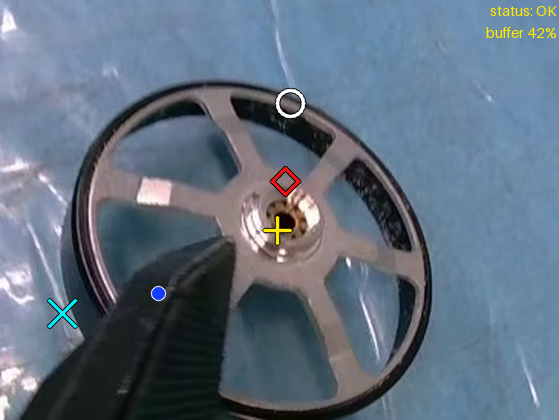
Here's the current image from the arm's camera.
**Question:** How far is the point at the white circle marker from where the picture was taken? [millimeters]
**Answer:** approximately 158 millimeters

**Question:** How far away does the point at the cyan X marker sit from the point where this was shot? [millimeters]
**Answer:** approximately 142 millimeters

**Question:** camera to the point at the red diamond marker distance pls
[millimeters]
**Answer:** approximately 146 millimeters

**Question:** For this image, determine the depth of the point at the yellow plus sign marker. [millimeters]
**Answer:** approximately 140 millimeters

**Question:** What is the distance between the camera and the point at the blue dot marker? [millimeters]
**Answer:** approximately 80 millimeters

